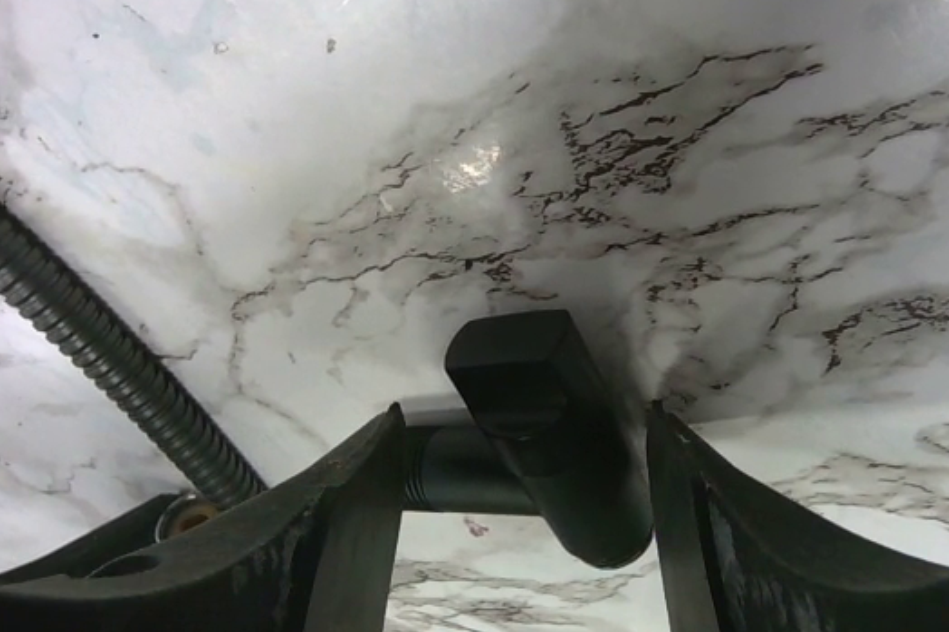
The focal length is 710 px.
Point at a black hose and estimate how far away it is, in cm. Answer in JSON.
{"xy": [13, 259], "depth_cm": 16.3}
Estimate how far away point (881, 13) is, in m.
0.09
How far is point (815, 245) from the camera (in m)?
0.12
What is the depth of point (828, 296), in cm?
12.3
